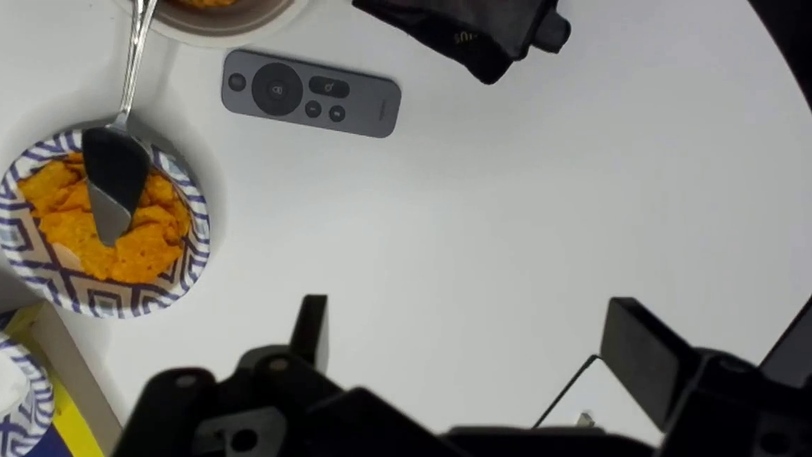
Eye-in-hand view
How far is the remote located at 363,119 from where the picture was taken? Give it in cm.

42.3cm

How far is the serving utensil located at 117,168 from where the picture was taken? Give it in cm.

36.8cm

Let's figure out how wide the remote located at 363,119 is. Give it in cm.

4.8cm

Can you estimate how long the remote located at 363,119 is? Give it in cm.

14.0cm

